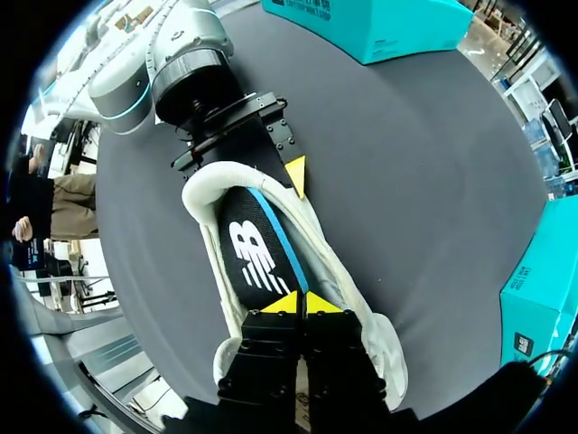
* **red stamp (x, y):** not found
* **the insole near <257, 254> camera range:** 5.0 inches
